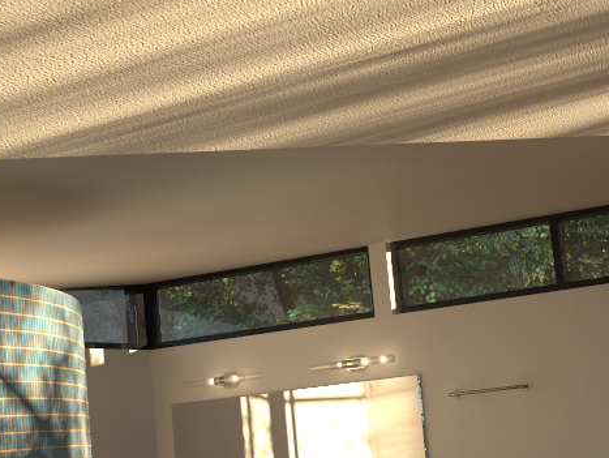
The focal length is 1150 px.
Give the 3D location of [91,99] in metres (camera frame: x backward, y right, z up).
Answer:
(-2.66, -0.46, 0.28)

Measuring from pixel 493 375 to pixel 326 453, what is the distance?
1.31m

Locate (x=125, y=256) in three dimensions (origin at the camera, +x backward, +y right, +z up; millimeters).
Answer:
(-6147, -905, -145)

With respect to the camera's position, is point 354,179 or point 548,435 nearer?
point 354,179

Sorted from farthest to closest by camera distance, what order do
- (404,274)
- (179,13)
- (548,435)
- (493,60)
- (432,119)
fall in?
(404,274) > (548,435) > (432,119) > (493,60) > (179,13)

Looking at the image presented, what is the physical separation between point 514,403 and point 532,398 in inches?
5.1

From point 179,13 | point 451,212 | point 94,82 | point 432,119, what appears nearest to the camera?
point 179,13

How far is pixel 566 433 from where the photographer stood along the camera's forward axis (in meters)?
7.01

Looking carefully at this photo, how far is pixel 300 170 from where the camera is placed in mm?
3743

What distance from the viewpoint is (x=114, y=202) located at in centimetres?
396

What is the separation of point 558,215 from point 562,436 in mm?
1408

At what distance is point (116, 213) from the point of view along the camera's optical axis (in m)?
4.26

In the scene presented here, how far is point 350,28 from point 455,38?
311 mm

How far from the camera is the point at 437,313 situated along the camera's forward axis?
7535 millimetres

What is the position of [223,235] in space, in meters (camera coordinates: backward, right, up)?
(-5.69, -0.38, -0.03)

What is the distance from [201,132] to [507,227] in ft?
15.5

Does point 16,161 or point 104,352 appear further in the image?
point 104,352

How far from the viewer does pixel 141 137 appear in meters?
2.95

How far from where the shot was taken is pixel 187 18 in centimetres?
237

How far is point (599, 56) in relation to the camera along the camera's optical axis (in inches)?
121

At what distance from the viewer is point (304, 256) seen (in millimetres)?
8139

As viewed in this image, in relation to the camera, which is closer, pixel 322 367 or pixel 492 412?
pixel 492 412

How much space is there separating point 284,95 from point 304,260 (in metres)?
5.31
